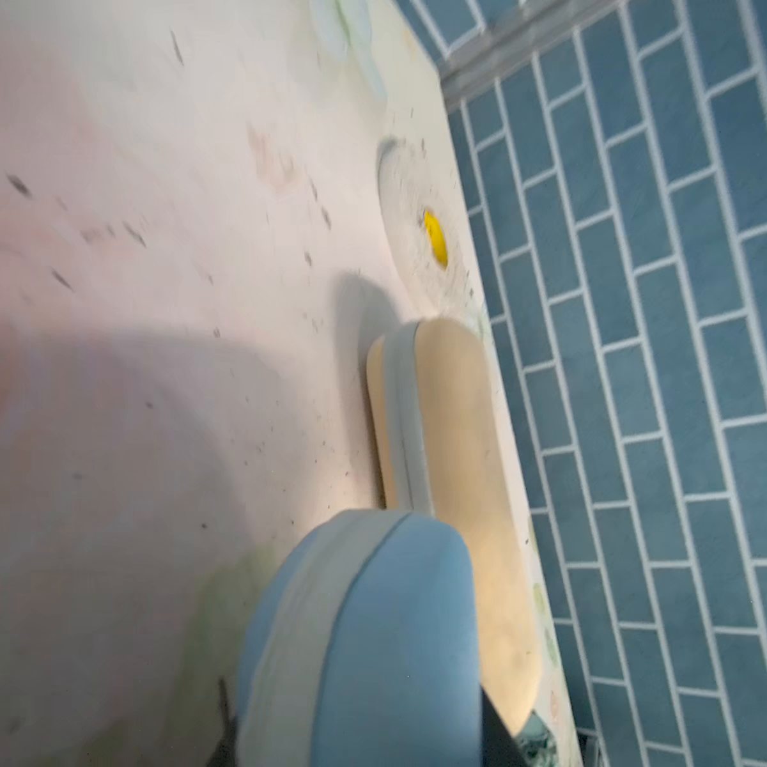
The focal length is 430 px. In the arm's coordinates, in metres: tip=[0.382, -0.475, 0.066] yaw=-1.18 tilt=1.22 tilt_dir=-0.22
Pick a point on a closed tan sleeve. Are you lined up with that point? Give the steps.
Closed tan sleeve: at (455, 478)
Going straight down, the gripper lands at: (226, 647)
Offset right in the picture ≈ 0.072 m
Offset up in the picture ≈ 0.054 m
Picture right, in the arm's axes = (cos(yaw), sin(yaw)) = (cos(-1.18), sin(-1.18)) = (0.381, -0.925)
Picture up, in the arm's axes = (-sin(yaw), cos(yaw)) = (0.925, 0.381)
Move = offset right · picture right + offset up · picture up = 0.072 · (0.381, -0.925) + 0.054 · (0.925, 0.381) = (0.077, -0.046) m
Goal = tip + move = (0.382, -0.475) + (0.077, -0.046) = (0.459, -0.521) m
Distance to move = √(0.077² + (-0.046)²) = 0.090 m
Lined up (within 0.02 m)? 0.090 ≥ 0.02, so no
